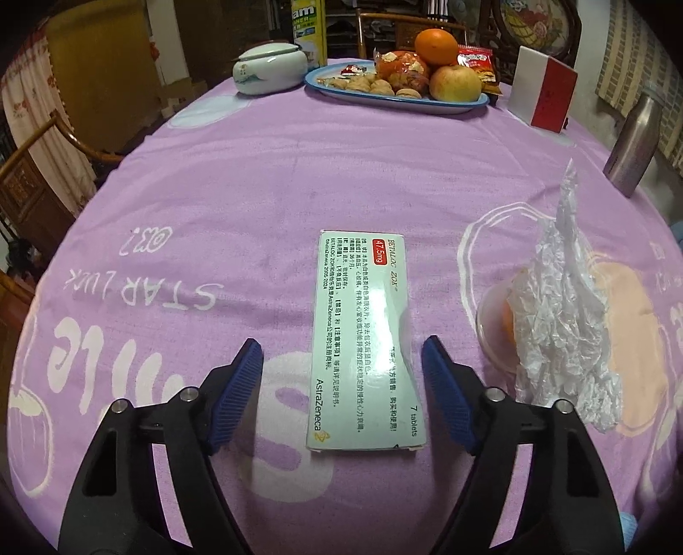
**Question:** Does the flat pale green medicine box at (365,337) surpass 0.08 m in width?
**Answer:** no

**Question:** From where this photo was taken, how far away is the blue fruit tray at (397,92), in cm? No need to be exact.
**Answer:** Around 29 cm.

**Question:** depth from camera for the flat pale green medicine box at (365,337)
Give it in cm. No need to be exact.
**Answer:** Depth: 12 cm.

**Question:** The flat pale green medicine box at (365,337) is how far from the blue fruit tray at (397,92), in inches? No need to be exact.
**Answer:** Roughly 13 in in a straight line.

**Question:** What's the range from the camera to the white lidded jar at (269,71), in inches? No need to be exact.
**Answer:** Maybe 13 in.

